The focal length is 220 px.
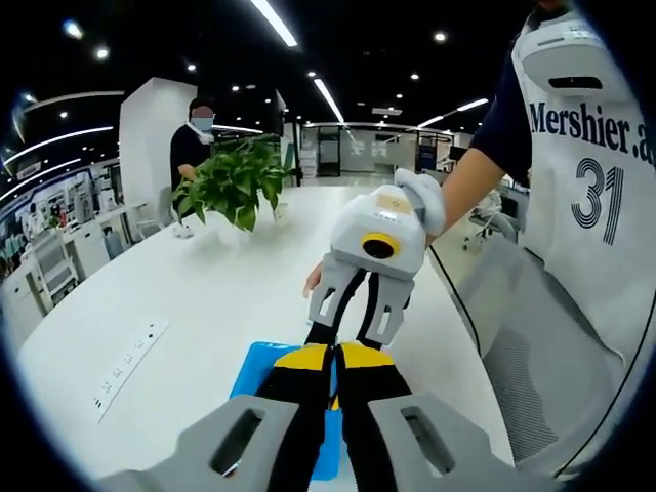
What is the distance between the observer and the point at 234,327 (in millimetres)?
343

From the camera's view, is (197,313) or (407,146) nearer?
(197,313)

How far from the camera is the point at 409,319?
1.188ft

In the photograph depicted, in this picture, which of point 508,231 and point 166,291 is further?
point 508,231

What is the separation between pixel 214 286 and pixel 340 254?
1.317 ft

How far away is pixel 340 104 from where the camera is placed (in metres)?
4.380

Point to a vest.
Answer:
[589, 174]

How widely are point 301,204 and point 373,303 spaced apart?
1.080 metres

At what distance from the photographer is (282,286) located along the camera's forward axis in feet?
1.533

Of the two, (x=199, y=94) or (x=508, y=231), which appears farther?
(x=199, y=94)

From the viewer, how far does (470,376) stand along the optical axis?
0.744ft

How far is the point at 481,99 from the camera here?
2663mm

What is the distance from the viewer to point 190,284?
0.457 m

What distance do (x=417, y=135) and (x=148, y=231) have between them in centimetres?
615.8

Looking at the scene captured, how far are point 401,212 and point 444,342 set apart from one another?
0.272 meters

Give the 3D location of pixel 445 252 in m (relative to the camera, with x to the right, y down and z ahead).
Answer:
(1.342, 0.055, 2.235)

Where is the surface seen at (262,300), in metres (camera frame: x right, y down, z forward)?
(-0.136, 0.109, 0.420)

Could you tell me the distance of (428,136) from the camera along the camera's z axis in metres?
4.917
